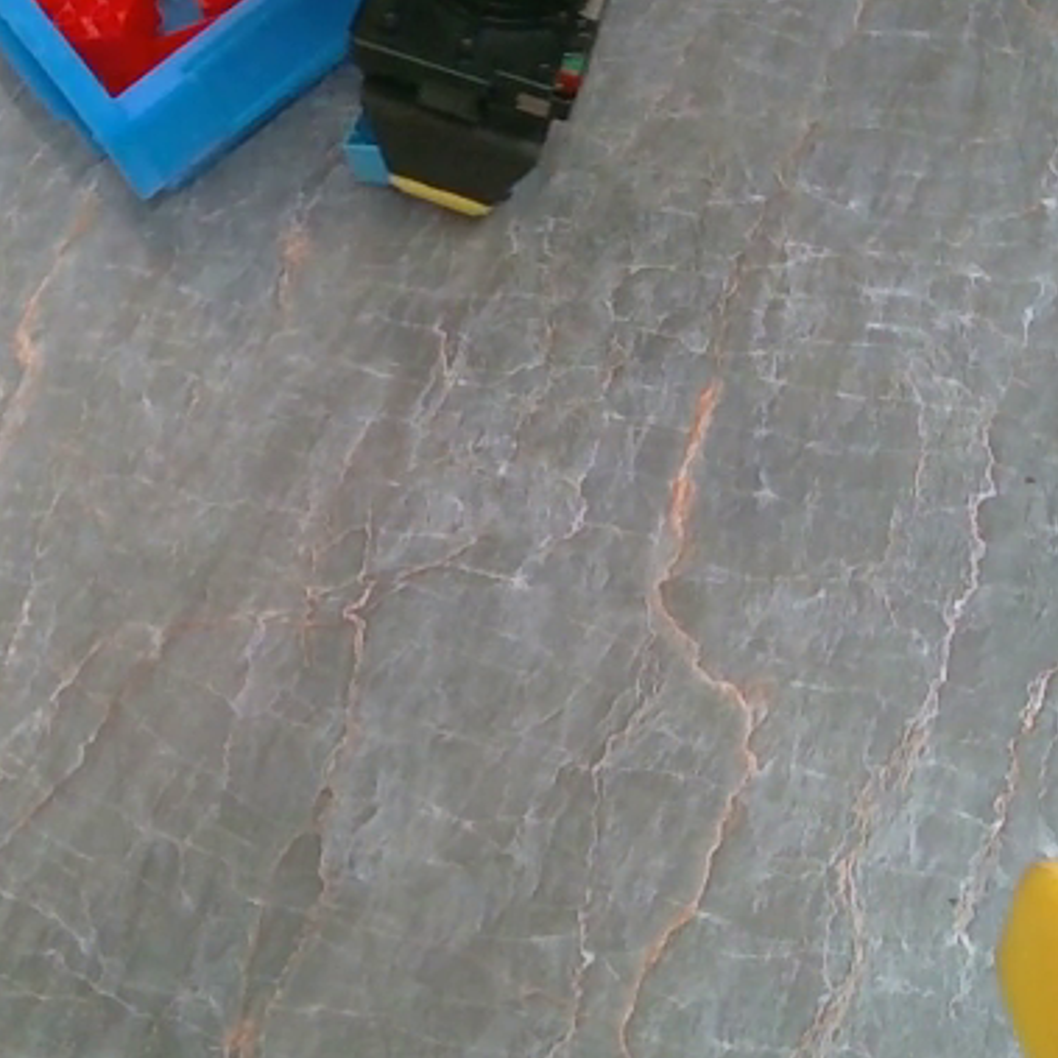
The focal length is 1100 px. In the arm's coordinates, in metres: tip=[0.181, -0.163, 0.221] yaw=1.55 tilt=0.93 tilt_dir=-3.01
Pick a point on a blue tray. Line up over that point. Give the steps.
Blue tray: pixel (277, 40)
Where the gripper would land: (631, 999)
Error right in the image ≈ -0.099 m
Error up in the image ≈ 0.316 m
Image right, in the arm's axes = (cos(yaw), sin(yaw)) = (cos(1.55), sin(1.55)) = (0.021, 1.000)
Image up, in the arm's axes = (-sin(yaw), cos(yaw)) = (-1.000, 0.021)
Move = error right × image right + error up × image up = -0.099 × (0.021, 1.000) + 0.316 × (-1.000, 0.021) = (-0.318, -0.092) m
Target = tip + move = (0.181, -0.163) + (-0.318, -0.092) = (-0.137, -0.255) m
Distance to move = √((-0.318)² + (-0.092)²) = 0.331 m
Already lined up (within 0.02 m)? 0.331 ≥ 0.02, so no
